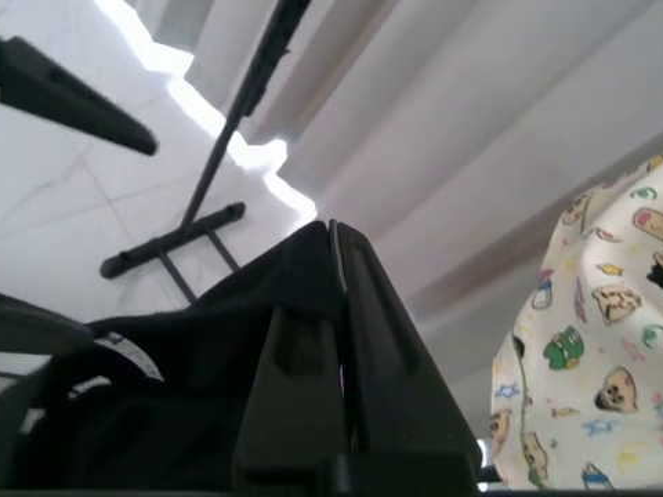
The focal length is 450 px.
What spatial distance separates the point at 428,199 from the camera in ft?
3.373

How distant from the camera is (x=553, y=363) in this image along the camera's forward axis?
0.511 m

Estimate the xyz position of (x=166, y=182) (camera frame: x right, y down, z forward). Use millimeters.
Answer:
(-423, -169, 1112)

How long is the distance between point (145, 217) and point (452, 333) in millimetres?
797

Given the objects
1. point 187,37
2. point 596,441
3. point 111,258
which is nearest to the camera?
point 596,441

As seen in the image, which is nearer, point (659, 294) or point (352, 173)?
point (659, 294)

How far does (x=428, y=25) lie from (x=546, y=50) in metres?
0.233

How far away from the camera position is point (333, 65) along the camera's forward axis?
1.106 m

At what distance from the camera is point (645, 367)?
0.408 m

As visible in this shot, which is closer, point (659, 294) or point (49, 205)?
point (659, 294)

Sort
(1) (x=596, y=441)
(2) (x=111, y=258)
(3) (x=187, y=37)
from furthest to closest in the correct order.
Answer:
(3) (x=187, y=37) → (2) (x=111, y=258) → (1) (x=596, y=441)

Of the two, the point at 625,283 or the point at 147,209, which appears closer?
the point at 625,283

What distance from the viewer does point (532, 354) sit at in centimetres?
54.1

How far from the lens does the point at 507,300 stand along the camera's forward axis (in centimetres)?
99.6

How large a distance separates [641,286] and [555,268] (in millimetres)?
104

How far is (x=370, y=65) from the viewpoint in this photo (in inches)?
40.30

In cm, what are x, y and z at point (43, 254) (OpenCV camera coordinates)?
(-61.2, 1.3, 89.4)

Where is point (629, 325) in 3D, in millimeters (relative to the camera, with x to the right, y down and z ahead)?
(269, 70, 428)

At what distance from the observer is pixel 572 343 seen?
19.77 inches

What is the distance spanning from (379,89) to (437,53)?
6.35 inches

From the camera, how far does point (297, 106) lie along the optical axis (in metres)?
1.246

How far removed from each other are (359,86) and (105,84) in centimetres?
67.9

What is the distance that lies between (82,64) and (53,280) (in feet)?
2.054
